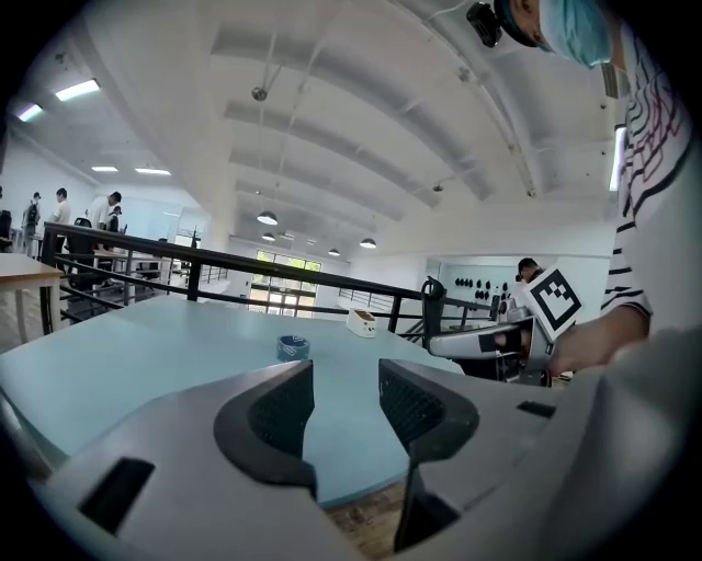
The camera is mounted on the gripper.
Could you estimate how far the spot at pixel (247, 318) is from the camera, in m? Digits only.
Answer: 0.671
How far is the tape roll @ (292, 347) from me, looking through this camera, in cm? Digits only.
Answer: 38.5
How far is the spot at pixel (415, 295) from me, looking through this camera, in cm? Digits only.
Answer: 142.2
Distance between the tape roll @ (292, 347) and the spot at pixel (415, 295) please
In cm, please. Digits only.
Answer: 126.4
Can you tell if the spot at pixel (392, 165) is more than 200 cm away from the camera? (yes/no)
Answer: Yes.
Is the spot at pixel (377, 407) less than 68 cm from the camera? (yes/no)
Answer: Yes.
